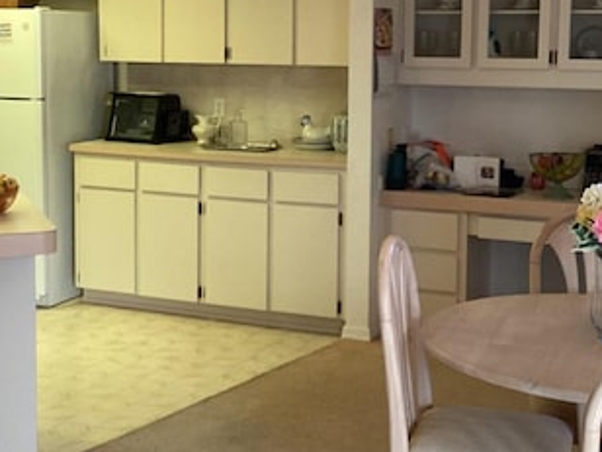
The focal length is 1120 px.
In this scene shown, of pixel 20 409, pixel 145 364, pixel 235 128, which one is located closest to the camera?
pixel 20 409

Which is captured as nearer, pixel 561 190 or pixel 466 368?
pixel 466 368

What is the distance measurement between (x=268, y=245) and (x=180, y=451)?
178cm

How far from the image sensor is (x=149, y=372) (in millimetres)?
5092

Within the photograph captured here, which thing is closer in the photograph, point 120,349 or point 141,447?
point 141,447

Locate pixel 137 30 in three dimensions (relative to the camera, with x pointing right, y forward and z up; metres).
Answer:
(-0.89, 6.02, 1.07)

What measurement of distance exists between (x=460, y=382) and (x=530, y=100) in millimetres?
1629

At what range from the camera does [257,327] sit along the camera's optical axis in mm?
5861

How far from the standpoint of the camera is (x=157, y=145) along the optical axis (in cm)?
606

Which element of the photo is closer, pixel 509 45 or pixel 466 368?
pixel 466 368

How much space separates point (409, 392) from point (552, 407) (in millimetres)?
650

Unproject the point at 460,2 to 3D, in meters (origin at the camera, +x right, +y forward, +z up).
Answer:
(0.79, 5.47, 1.10)

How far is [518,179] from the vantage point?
5.73 m

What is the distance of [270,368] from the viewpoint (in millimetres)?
5168

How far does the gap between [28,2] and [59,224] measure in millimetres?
1298

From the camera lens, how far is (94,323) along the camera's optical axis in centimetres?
587

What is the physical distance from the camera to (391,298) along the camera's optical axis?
120 inches

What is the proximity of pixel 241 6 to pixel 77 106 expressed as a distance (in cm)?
112

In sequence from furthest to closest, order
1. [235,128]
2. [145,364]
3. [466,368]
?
[235,128], [145,364], [466,368]

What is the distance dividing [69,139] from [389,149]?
5.87ft

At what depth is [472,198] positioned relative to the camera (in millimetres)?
5415

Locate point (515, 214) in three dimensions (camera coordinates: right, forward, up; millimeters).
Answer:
(1015, 5345, 59)

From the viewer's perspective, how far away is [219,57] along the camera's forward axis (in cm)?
586
